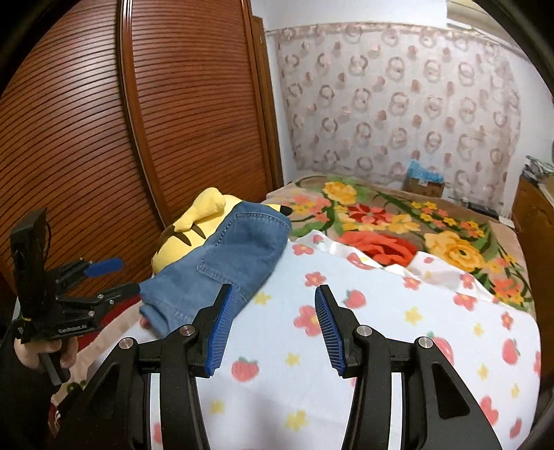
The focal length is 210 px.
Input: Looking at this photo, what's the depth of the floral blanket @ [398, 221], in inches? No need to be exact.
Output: 35 in.
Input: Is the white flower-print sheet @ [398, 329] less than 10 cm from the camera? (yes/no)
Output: No.
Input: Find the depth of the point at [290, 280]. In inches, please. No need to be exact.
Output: 14 in.
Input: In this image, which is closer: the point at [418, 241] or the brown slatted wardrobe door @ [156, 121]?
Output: The brown slatted wardrobe door @ [156, 121].
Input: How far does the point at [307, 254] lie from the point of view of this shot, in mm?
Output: 411 mm.
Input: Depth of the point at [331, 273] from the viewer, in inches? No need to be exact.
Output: 14 in.
